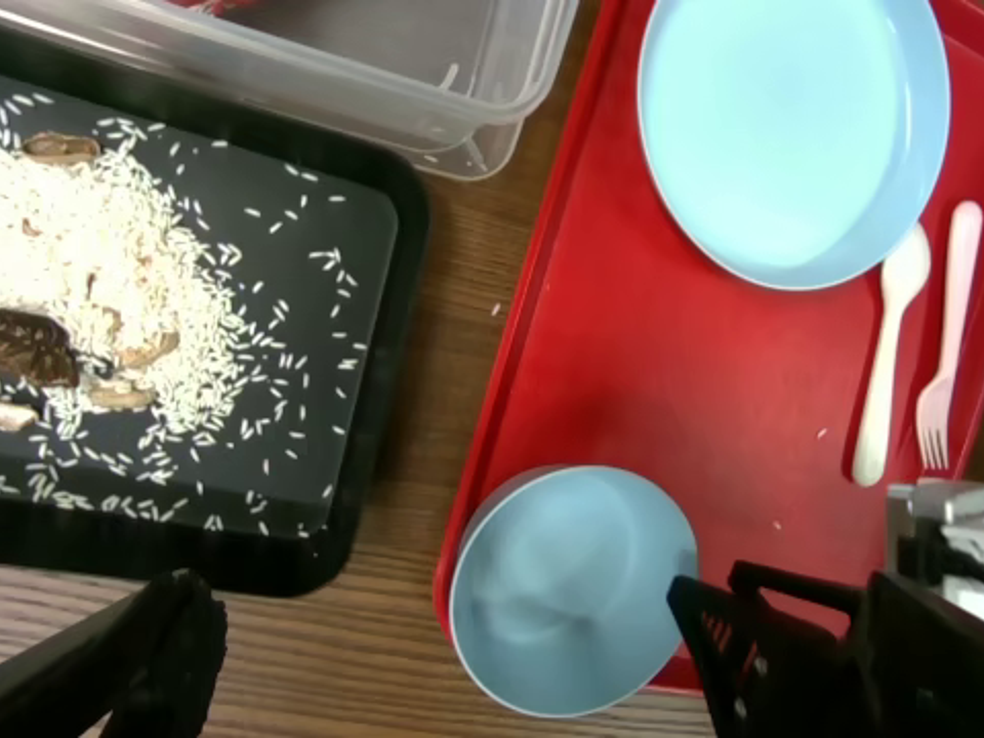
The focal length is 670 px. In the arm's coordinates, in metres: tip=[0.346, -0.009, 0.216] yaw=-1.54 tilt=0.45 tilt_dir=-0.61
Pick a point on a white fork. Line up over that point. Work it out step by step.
White fork: at (964, 232)
Spot straight below the gripper: (405, 393)
Offset right in the image ≈ 0.321 m
Offset up in the image ≈ 0.087 m
Image right, in the arm's axes = (cos(yaw), sin(yaw)) = (cos(-1.54), sin(-1.54)) = (0.031, -1.000)
Image up, in the arm's axes = (-sin(yaw), cos(yaw)) = (1.000, 0.031)
Move = offset right * image right + offset up * image up = 0.321 * (0.031, -1.000) + 0.087 * (1.000, 0.031) = (0.097, -0.318) m
Target = tip + move = (0.346, -0.009) + (0.097, -0.318) = (0.443, -0.327) m
Distance to move = sqrt(0.097^2 + (-0.318)^2) = 0.332 m
Already lined up (within 0.02 m)? 0.332 >= 0.02, so no
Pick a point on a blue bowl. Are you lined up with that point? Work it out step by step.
Blue bowl: at (792, 85)
Spot straight below the gripper: (405, 393)
Offset right in the image ≈ 0.200 m
Offset up in the image ≈ 0.158 m
Image right, in the arm's axes = (cos(yaw), sin(yaw)) = (cos(-1.54), sin(-1.54)) = (0.031, -1.000)
Image up, in the arm's axes = (-sin(yaw), cos(yaw)) = (1.000, 0.031)
Move = offset right * image right + offset up * image up = 0.200 * (0.031, -1.000) + 0.158 * (1.000, 0.031) = (0.164, -0.195) m
Target = tip + move = (0.346, -0.009) + (0.164, -0.195) = (0.510, -0.204) m
Distance to move = sqrt(0.164^2 + (-0.195)^2) = 0.255 m
Lined up (within 0.02 m)? 0.255 >= 0.02, so no
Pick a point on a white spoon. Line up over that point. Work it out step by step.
White spoon: at (905, 269)
Spot straight below the gripper: (405, 393)
Offset right in the image ≈ 0.279 m
Offset up in the image ≈ 0.064 m
Image right, in the arm's axes = (cos(yaw), sin(yaw)) = (cos(-1.54), sin(-1.54)) = (0.031, -1.000)
Image up, in the arm's axes = (-sin(yaw), cos(yaw)) = (1.000, 0.031)
Move = offset right * image right + offset up * image up = 0.279 * (0.031, -1.000) + 0.064 * (1.000, 0.031) = (0.073, -0.277) m
Target = tip + move = (0.346, -0.009) + (0.073, -0.277) = (0.419, -0.286) m
Distance to move = sqrt(0.073^2 + (-0.277)^2) = 0.286 m
Already lined up (within 0.02 m)? 0.286 >= 0.02, so no
